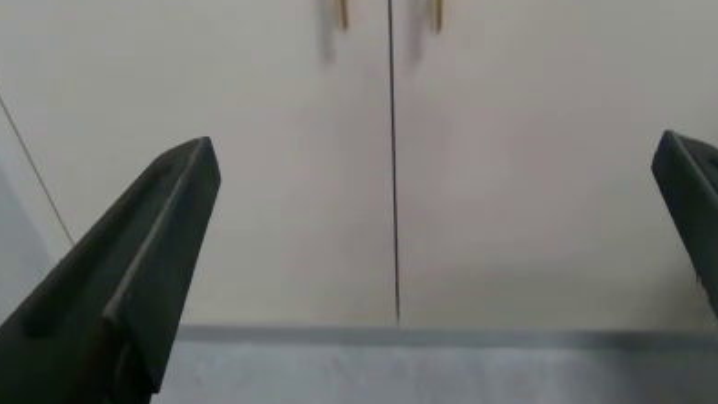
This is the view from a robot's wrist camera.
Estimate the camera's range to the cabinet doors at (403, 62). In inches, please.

21.6 in.

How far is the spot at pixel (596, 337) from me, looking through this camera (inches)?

34.9 in.

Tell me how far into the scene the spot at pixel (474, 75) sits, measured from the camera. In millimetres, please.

551 mm.

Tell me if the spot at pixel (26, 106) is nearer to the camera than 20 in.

No.

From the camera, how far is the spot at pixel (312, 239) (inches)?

28.2 in.

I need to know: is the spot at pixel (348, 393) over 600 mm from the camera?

Yes.

